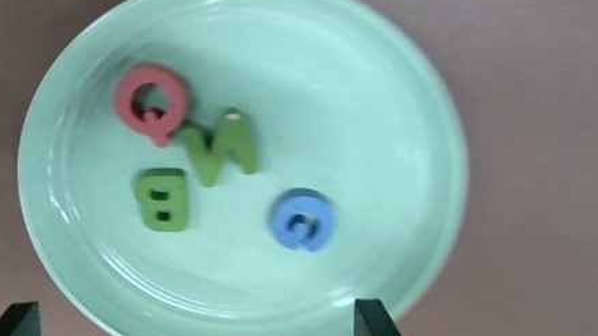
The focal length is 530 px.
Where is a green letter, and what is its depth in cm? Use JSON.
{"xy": [233, 140], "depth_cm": 24.6}
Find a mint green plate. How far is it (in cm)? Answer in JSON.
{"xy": [349, 110], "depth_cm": 24.5}
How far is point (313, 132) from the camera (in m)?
0.25
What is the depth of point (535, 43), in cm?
23.7
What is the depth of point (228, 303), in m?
0.28
